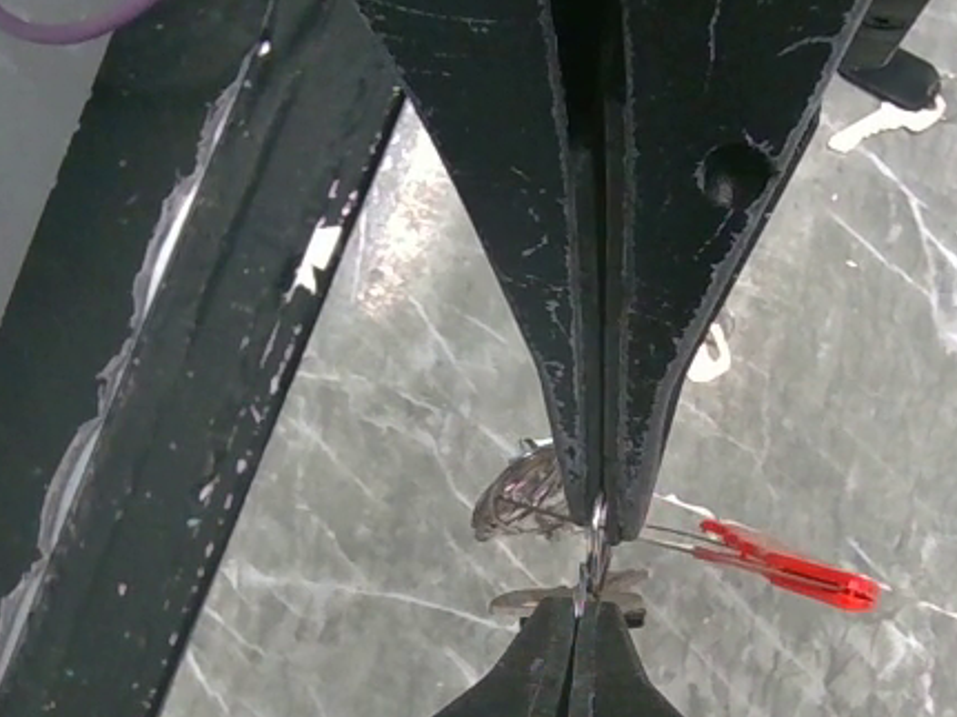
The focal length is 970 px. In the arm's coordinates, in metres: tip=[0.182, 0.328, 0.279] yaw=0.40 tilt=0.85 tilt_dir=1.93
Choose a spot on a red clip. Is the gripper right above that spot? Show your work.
Red clip: pixel (796, 573)
Where the gripper would land: (578, 532)
Gap right in the image ≈ 0.095 m
Gap up in the image ≈ -0.019 m
Image right, in the arm's axes = (cos(yaw), sin(yaw)) = (cos(0.40), sin(0.40)) = (0.921, 0.389)
Image up, in the arm's axes = (-sin(yaw), cos(yaw)) = (-0.389, 0.921)
Move = gap right · image right + gap up · image up = 0.095 · (0.921, 0.389) + (-0.019) · (-0.389, 0.921) = (0.095, 0.019) m
Target = tip + move = (0.182, 0.328) + (0.095, 0.019) = (0.277, 0.347) m
Distance to move = √(0.095² + 0.019²) = 0.097 m
Lined up (within 0.02 m)? 0.097 ≥ 0.02, so no
